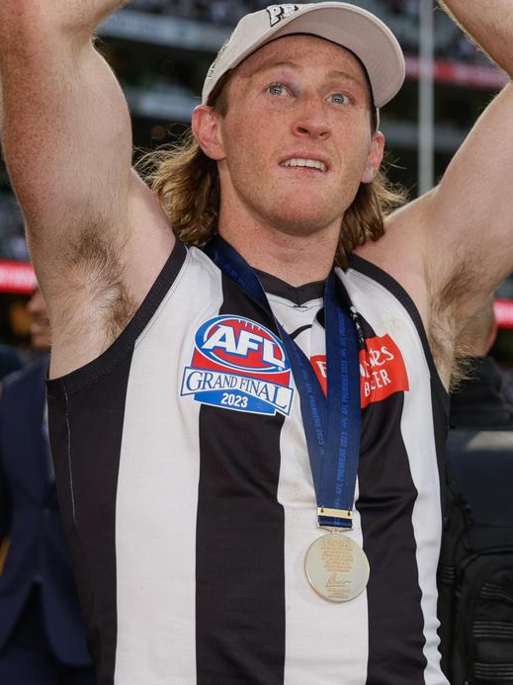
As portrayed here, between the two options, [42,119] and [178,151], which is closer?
[42,119]

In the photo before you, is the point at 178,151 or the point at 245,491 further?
the point at 178,151

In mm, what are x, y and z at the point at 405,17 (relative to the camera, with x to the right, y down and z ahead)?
(3991, -8698, 36155)

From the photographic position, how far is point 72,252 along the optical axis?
2.18 meters

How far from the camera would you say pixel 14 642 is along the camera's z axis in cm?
422

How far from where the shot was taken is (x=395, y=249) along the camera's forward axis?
2.61m

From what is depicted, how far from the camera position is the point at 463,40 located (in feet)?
124

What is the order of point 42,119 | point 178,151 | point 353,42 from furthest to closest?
point 178,151 > point 353,42 > point 42,119

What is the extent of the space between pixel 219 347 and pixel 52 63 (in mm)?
515

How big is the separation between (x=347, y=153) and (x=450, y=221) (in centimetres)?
29

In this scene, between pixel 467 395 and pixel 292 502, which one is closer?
pixel 292 502

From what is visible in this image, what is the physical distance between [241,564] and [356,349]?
0.45 metres

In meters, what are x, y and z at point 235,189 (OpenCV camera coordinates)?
(-0.04, -0.28, 2.47)

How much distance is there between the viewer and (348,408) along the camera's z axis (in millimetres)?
2202

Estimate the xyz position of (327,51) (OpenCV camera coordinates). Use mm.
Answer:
(130, -529, 2466)

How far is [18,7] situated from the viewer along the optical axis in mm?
2059

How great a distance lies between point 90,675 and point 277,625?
2215 mm

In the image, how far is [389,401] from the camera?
2283mm

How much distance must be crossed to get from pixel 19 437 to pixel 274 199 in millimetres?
2180

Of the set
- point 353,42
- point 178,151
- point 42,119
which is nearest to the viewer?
point 42,119

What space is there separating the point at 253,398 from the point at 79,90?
1.82 feet

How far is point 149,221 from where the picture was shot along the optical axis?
231cm

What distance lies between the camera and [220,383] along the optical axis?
216cm
